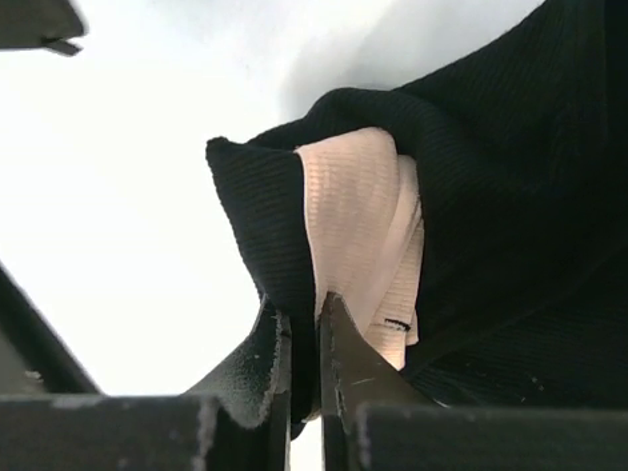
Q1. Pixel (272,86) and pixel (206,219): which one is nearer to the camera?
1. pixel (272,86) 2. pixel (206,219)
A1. 1

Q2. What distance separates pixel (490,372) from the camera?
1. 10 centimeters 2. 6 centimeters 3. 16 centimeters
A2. 3

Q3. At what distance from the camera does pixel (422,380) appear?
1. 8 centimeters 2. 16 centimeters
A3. 2

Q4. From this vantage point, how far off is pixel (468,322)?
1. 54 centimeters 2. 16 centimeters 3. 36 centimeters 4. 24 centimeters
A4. 2

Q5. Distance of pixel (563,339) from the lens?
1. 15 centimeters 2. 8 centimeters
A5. 1

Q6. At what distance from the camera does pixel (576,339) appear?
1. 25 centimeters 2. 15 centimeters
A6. 2

